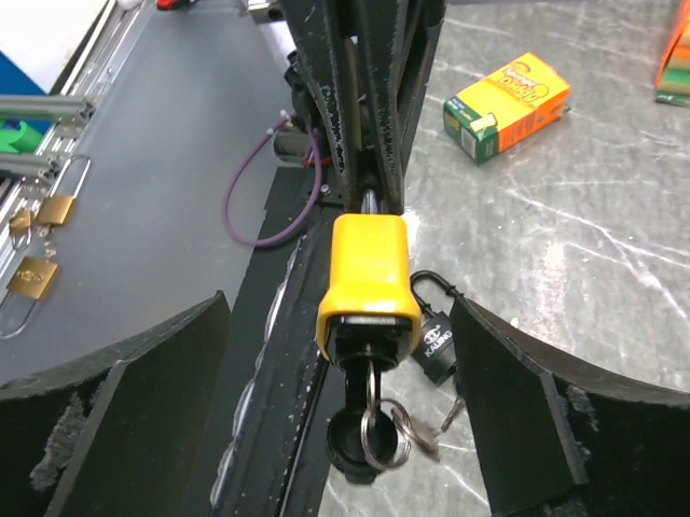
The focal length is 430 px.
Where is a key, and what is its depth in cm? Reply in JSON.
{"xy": [353, 444], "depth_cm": 11.7}
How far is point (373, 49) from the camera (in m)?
0.120
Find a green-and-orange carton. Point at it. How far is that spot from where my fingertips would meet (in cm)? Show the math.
Where the fingertips would meet: at (337, 308), depth ≈ 14.9 cm
Green-and-orange carton: at (507, 108), depth ≈ 46.3 cm
Ahead = object depth - fingertip depth = 46.3 - 14.9 = 31.4 cm
Right of the fingertips ≈ 17.5 cm
Down from the fingertips ≈ -18.1 cm
Distance = √(ahead² + right² + down²) = √(31.4² + 17.5² + (-18.1)²) = 40.2 cm
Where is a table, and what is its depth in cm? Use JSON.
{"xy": [604, 215], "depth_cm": 43.8}
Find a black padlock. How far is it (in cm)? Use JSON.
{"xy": [437, 345], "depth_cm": 39.7}
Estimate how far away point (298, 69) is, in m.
0.411
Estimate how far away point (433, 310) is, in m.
0.440
